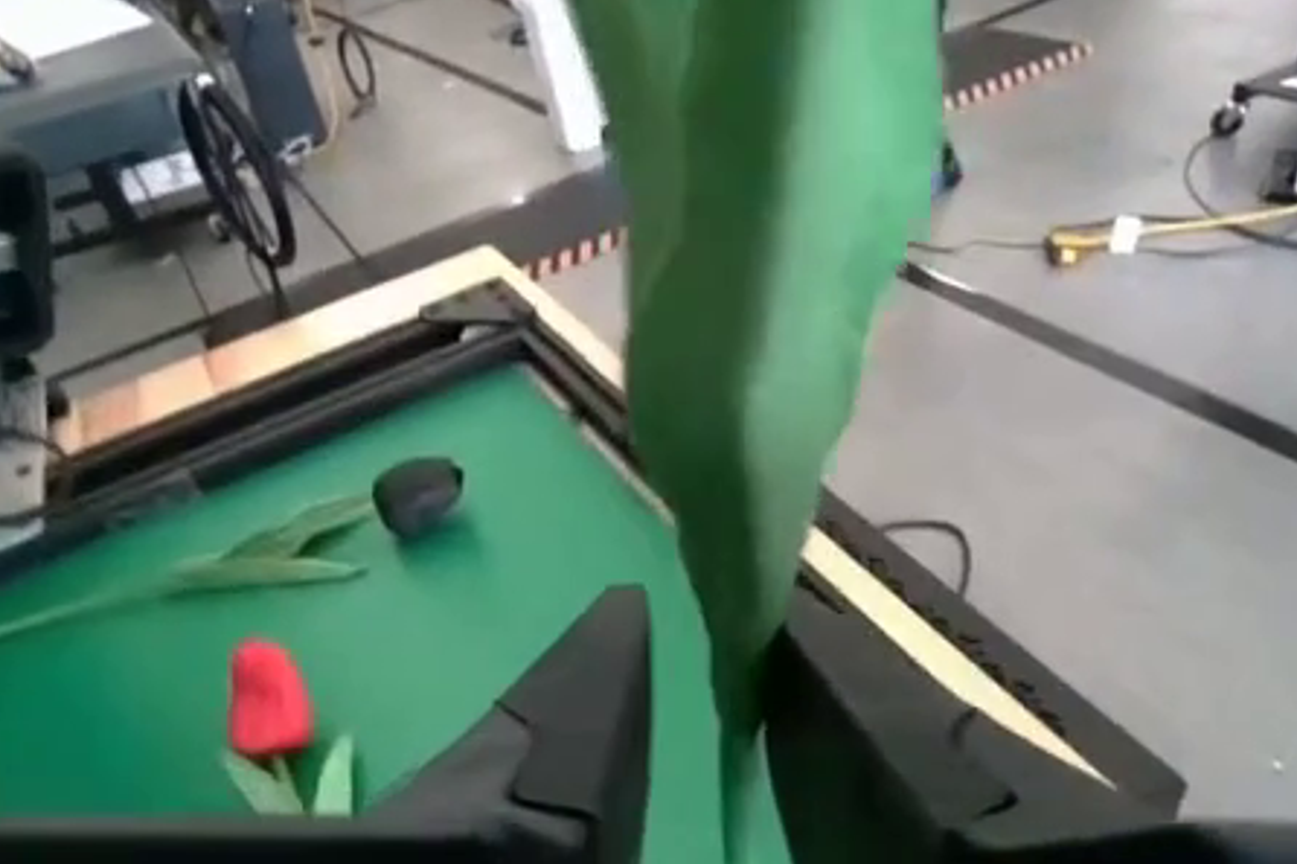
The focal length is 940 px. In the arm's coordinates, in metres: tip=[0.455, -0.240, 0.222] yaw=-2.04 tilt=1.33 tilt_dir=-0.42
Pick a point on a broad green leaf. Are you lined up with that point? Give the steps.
Broad green leaf: pixel (266, 786)
Spot straight below the gripper: (706, 627)
Error right in the image ≈ -0.178 m
Error up in the image ≈ 0.141 m, ignoring height (the point only appears below the landing spot because of the viewpoint)
Image right, in the arm's axes = (cos(yaw), sin(yaw)) = (cos(-2.04), sin(-2.04)) = (-0.452, -0.892)
Image up, in the arm's axes = (-sin(yaw), cos(yaw)) = (0.892, -0.452)
Move = error right × image right + error up × image up = -0.178 × (-0.452, -0.892) + 0.141 × (0.892, -0.452) = (0.206, 0.095) m
New position = tip + move = (0.455, -0.240) + (0.206, 0.095) = (0.661, -0.145) m
Distance to move = √(0.206² + 0.095²) = 0.227 m
Lined up (within 0.02 m)? 0.227 ≥ 0.02, so no
